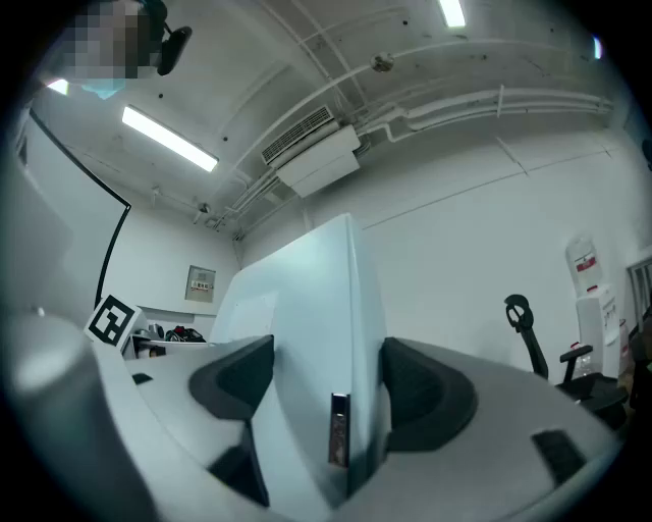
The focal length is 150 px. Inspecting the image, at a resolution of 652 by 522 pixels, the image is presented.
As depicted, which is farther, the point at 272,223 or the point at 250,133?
the point at 272,223

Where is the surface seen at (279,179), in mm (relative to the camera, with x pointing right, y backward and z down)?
(-671, -1970, -1142)

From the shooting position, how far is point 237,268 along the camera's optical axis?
8.935 ft

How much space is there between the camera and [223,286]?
93.58 inches

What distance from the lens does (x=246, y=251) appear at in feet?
9.244

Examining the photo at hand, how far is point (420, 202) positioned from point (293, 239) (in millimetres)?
1649

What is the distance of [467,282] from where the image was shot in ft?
3.193

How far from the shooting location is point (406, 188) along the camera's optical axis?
1.471 metres

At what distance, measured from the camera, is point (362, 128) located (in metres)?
1.267

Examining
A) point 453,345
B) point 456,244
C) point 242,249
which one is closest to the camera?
point 453,345

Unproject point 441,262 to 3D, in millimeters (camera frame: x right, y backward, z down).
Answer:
(967, -1128, 13)

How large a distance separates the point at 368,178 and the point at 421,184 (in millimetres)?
659

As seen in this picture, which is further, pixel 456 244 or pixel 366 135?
pixel 366 135

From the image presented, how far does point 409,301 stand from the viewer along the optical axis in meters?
1.192

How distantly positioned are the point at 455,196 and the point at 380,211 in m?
0.785

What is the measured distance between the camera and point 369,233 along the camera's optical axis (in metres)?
1.566

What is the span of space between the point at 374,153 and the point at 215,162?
6.582 ft
